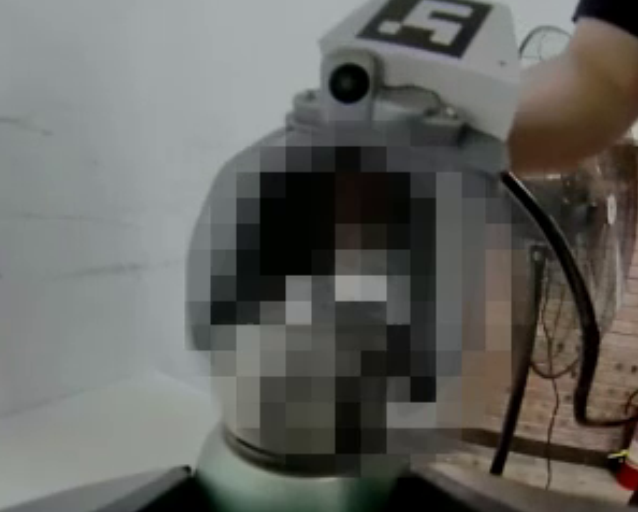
Say the depth of pixel 181,252. Answer in inches.
Answer:
15.9 in.
How far does the camera sit from pixel 308,35 (inches)?
Answer:
25.0 in.
If I'm looking through this camera, how far away is pixel 439,76 (inches)?
Answer:
5.2 in.
